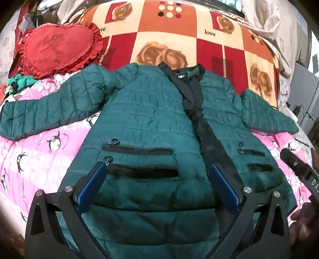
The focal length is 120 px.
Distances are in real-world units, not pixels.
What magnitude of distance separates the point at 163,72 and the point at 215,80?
19.7cm

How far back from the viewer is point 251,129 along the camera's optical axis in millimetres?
350

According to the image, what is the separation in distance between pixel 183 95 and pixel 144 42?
0.968ft

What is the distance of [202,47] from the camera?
410 millimetres

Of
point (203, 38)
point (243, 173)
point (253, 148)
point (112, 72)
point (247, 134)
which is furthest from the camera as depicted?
point (203, 38)

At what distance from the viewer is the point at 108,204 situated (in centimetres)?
11.4

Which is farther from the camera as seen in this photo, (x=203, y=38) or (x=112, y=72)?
(x=203, y=38)

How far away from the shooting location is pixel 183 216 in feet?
0.363

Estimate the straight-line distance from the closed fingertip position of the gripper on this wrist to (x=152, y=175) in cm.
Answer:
3.1

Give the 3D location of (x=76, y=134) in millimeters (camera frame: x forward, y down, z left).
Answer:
(211, 7, 166)

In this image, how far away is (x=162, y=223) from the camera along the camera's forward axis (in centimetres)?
10.4

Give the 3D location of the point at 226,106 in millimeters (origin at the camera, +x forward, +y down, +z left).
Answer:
(362, -80, -230)

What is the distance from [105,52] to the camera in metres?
0.425

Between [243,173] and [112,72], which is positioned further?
[112,72]

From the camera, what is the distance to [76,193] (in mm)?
61

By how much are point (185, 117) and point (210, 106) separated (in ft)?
0.418

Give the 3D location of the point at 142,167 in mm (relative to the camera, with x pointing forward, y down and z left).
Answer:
(161, 49, 21)

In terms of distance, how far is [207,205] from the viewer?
0.391 feet

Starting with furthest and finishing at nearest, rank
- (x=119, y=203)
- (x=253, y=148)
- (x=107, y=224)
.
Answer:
(x=253, y=148) → (x=119, y=203) → (x=107, y=224)

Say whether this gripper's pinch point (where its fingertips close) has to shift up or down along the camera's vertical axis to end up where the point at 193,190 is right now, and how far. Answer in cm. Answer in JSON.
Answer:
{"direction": "down", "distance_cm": 3.8}

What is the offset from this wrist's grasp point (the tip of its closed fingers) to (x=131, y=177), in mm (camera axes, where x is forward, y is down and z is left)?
(15, 24, 33)

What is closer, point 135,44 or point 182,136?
point 182,136

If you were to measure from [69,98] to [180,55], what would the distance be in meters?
0.422

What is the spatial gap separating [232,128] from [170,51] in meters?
0.365

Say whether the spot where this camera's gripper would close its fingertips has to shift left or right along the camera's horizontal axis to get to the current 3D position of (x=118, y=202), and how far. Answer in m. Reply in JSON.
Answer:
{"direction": "left", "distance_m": 0.045}

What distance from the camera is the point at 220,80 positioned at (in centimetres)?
40.2

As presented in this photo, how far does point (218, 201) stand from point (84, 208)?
0.145 m
